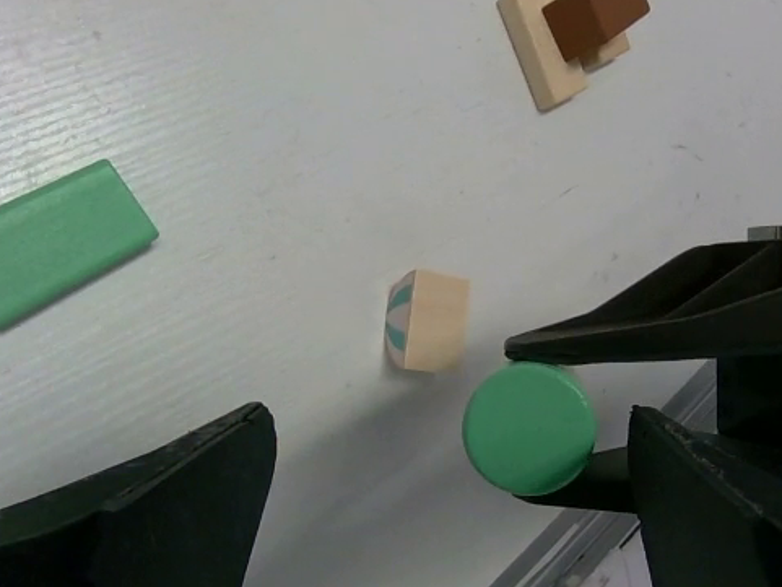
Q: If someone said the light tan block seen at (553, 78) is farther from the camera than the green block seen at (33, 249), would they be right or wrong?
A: right
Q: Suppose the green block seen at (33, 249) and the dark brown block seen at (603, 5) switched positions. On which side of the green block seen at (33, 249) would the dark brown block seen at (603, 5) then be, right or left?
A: left
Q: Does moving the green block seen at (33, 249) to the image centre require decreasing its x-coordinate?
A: no
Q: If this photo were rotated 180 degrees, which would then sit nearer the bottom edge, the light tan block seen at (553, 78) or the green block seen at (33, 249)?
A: the light tan block
